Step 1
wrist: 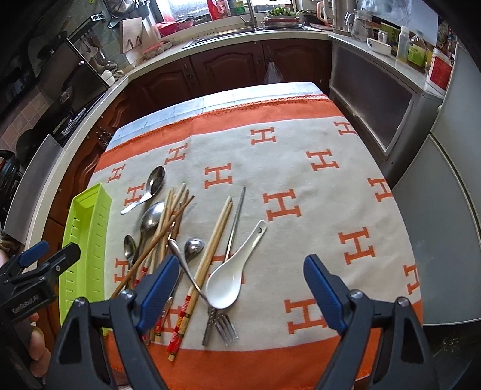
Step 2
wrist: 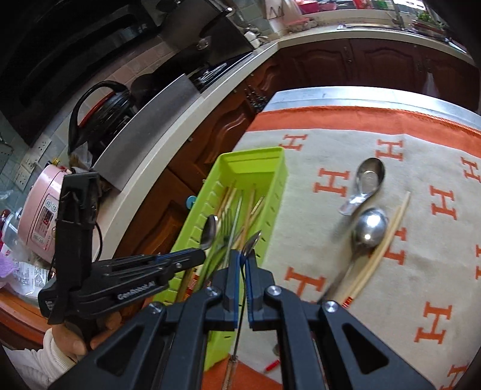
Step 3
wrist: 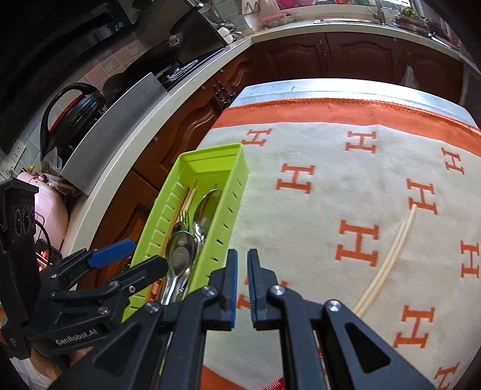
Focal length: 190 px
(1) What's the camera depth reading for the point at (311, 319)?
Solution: 63 mm
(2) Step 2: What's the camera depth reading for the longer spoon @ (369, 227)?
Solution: 166 mm
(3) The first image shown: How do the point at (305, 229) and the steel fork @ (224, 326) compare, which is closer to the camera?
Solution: the steel fork @ (224, 326)
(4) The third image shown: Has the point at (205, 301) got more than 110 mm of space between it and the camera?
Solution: no
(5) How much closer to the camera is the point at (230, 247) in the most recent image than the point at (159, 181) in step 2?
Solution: 170 mm
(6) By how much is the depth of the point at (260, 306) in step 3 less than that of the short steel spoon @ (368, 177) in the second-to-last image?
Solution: 128 mm
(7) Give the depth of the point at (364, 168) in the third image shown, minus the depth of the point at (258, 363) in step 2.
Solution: 44 mm
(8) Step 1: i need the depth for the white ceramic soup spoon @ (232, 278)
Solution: 209 mm
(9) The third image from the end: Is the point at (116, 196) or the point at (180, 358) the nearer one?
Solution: the point at (180, 358)
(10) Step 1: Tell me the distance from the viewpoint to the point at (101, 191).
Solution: 289 mm
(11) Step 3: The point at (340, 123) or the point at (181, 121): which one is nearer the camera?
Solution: the point at (340, 123)
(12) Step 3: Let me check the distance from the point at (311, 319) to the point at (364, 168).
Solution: 204 mm
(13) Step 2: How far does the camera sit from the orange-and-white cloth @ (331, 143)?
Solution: 265 mm
